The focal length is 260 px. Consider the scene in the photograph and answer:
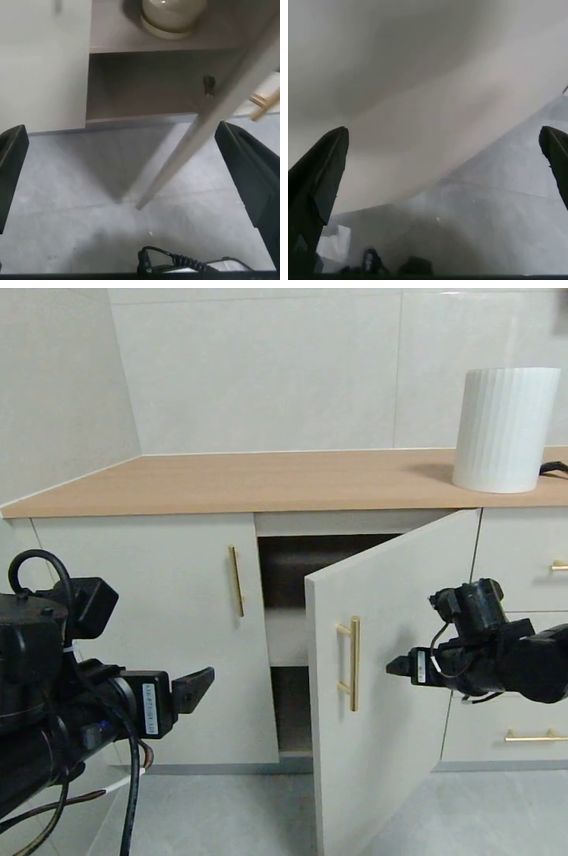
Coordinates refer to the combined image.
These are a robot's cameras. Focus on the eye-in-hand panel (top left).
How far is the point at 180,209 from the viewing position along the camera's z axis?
0.858 m

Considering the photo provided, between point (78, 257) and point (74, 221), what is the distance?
10.3cm

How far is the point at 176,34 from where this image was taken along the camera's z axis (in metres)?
0.559

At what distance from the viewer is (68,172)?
32.46 inches

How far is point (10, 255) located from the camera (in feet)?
2.191

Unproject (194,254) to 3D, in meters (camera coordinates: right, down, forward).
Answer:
(0.165, 0.348, 0.798)

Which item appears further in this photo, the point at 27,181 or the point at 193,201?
the point at 193,201

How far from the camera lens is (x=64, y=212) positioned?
2.498 ft

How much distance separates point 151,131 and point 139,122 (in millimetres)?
61

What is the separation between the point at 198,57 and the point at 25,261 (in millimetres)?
820

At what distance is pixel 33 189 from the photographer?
2.530ft

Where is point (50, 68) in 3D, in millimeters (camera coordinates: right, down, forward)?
(-193, -157, 534)

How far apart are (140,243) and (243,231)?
0.347m

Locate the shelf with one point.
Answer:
[168,43]

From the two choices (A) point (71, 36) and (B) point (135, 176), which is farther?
(B) point (135, 176)

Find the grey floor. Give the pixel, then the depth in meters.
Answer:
(89,203), 0.794 meters

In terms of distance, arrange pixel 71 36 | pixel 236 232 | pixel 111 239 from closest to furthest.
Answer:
pixel 71 36
pixel 111 239
pixel 236 232

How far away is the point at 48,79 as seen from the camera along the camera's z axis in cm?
56.3

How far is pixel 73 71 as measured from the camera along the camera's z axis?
56.4 cm

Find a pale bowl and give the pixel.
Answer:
(172,15)
